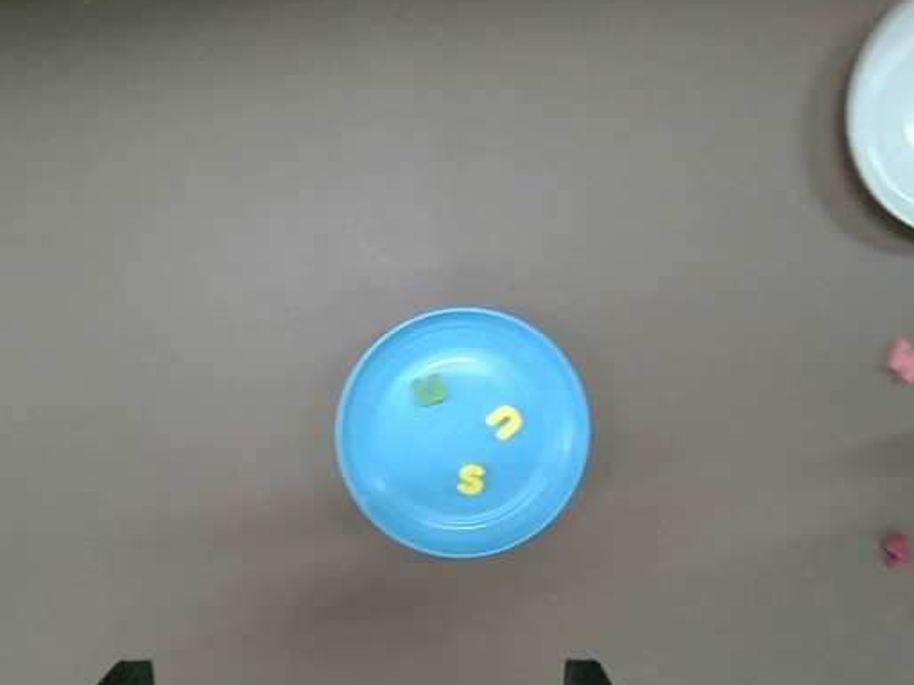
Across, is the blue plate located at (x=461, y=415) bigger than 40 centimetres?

no

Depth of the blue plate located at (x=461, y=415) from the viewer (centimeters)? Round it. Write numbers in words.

fifty-six centimetres

